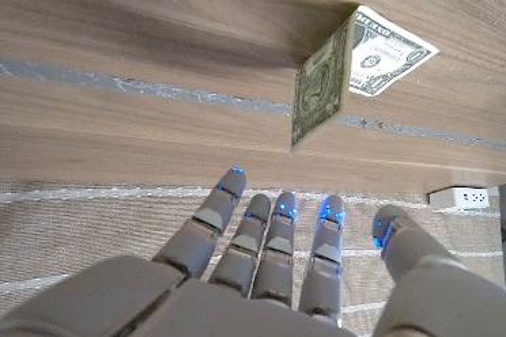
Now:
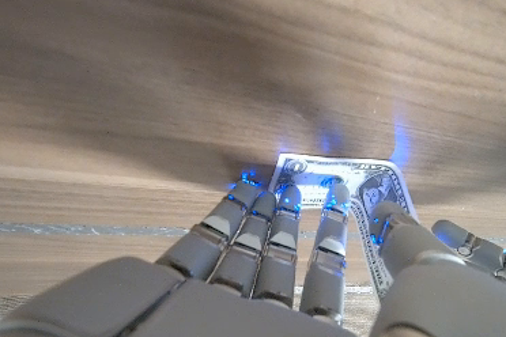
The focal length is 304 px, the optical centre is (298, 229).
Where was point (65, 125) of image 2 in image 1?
out of view
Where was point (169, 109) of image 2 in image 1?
out of view
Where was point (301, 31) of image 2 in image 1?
out of view
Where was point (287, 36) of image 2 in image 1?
out of view
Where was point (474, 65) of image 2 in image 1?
out of view
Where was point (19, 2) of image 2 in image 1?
out of view
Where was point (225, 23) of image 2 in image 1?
out of view
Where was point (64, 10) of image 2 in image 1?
out of view
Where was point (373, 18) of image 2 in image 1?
out of view
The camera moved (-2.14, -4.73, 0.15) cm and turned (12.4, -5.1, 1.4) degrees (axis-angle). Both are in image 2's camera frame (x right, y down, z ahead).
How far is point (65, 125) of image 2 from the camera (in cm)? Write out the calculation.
In image 1: out of view, so can't triangulate
Depth by eye ≈ 12.8 cm
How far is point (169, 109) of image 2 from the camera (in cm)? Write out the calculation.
In image 1: out of view, so can't triangulate
Depth by eye ≈ 12.6 cm
